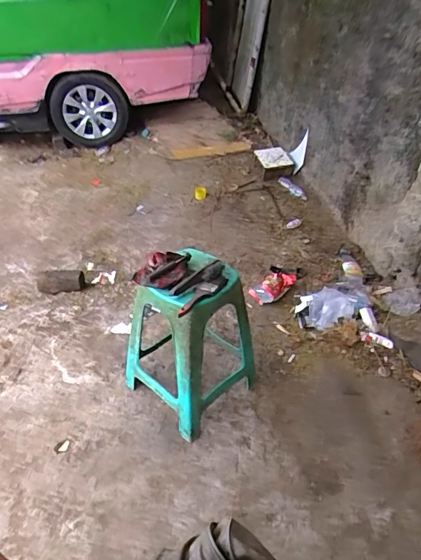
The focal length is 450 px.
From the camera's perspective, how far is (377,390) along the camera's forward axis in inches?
60.27

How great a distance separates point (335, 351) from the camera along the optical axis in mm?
1631

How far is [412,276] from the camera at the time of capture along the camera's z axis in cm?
176.5

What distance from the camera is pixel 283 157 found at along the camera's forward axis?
2.62 meters

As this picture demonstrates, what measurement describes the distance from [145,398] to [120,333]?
0.35m

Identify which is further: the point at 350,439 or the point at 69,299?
the point at 69,299

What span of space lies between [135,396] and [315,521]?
65.2 cm

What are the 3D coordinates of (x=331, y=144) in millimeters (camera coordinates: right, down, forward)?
(618, -694, 2281)

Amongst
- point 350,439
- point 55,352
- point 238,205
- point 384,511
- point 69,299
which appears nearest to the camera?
point 384,511

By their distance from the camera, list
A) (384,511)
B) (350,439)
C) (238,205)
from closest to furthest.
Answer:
(384,511)
(350,439)
(238,205)

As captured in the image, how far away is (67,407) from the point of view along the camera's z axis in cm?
144.6

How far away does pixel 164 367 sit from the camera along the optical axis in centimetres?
158.4

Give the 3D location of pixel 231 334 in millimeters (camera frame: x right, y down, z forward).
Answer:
(81, 210, 1716)

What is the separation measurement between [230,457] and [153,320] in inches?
26.14

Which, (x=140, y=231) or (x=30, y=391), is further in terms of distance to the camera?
(x=140, y=231)

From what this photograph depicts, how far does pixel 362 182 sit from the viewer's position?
6.642 ft

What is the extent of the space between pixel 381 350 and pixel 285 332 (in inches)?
13.85

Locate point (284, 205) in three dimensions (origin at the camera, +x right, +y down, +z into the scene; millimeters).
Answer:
(417, -421, 2523)

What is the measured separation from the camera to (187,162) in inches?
107.88

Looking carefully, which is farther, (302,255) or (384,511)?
(302,255)

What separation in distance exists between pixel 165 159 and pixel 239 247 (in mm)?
965

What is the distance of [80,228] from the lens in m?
2.78

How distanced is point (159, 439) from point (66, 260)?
1.16 meters
